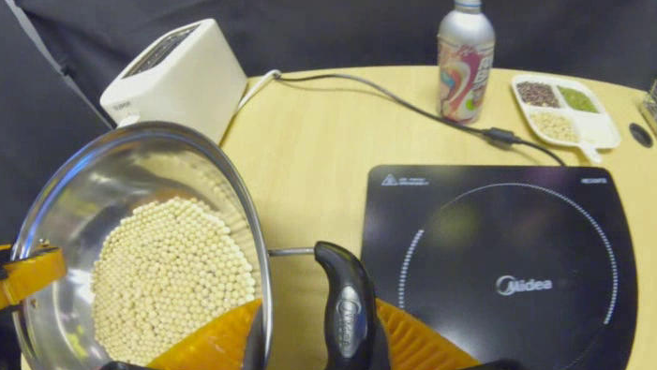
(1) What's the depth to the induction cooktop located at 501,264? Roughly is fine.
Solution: The camera is 8 inches from the induction cooktop located at 501,264.
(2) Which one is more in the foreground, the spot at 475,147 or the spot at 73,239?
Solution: The spot at 73,239 is nearer.
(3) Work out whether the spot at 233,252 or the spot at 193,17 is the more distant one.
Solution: The spot at 193,17 sits farther back.
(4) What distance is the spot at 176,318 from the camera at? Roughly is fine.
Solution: It's roughly 7 inches from the lens.
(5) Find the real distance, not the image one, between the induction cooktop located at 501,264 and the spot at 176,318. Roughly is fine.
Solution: approx 10 inches
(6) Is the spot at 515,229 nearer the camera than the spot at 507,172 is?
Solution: yep
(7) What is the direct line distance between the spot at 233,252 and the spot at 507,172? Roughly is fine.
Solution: The distance is about 10 inches.
